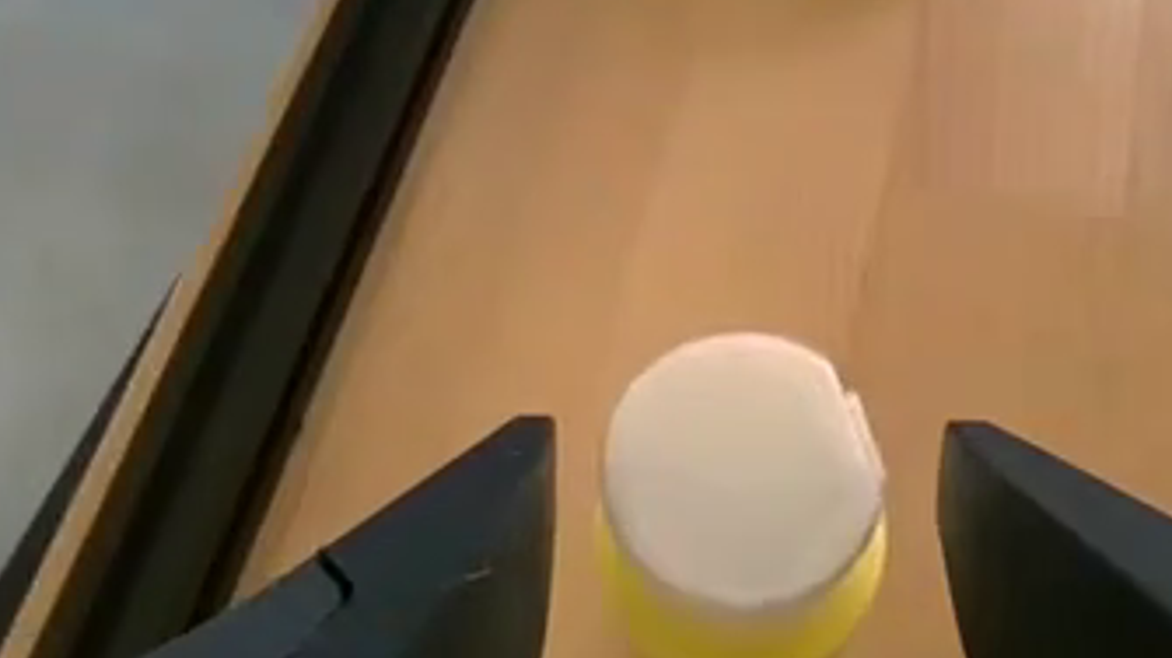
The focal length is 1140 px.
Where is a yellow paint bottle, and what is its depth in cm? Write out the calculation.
Location: (743, 488)
Opposite edges: (603, 514), (879, 514)
Size in pixels = 879 − 603 = 276 px
Actual size ≈ 2.6 cm
Distance = focal length × actual size / size in pixels = 1140 × 2.6 / 276 = 10.7 cm
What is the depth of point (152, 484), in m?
0.197
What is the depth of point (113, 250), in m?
1.222
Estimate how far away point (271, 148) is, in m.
0.227
